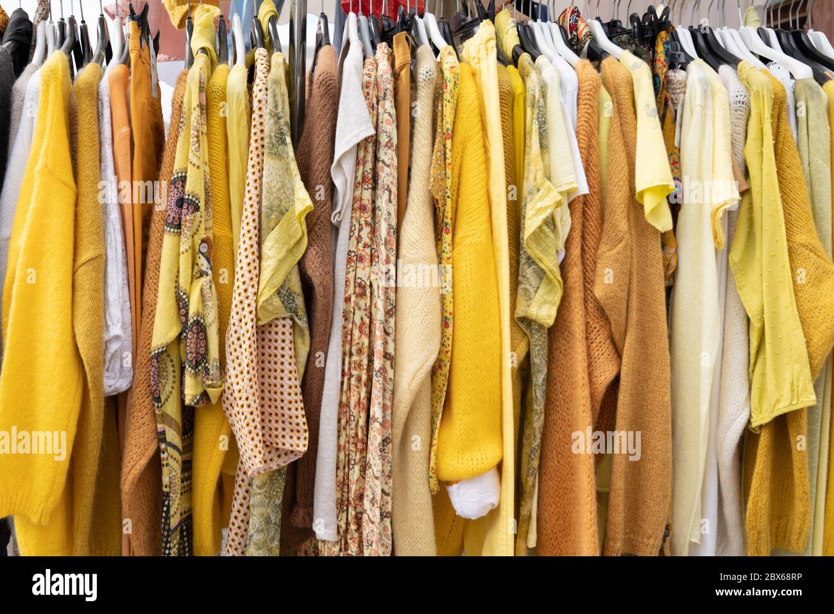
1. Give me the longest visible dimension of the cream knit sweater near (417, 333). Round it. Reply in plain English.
close to 0.66 meters
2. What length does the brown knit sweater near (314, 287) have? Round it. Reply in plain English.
My estimate is 0.64 meters.
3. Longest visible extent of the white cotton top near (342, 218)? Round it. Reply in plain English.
It measures roughly 0.66 meters.
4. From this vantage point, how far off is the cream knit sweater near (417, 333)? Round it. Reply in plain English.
It's about 0.87 meters away.
